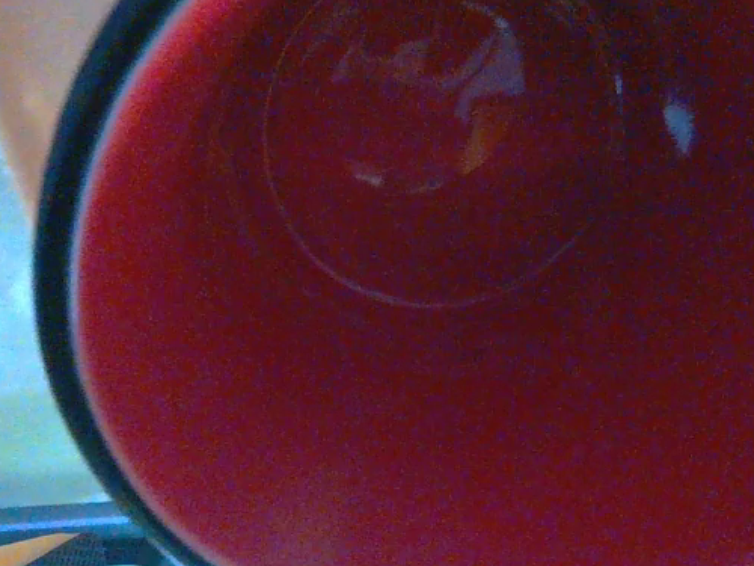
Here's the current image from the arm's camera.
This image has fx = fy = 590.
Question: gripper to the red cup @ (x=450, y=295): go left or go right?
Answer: The red cup @ (x=450, y=295) is positioned to the gripper's right.

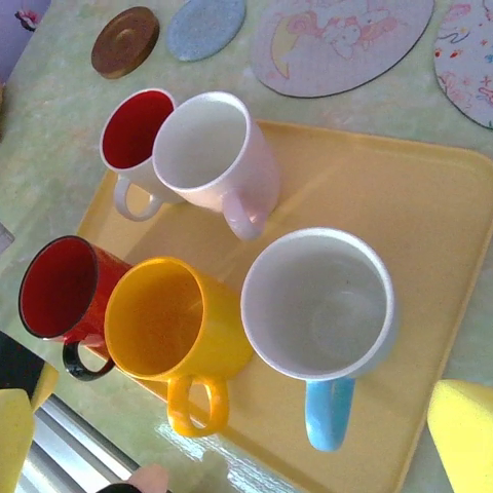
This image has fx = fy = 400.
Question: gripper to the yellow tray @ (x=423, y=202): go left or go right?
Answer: The yellow tray @ (x=423, y=202) is positioned to the gripper's right.

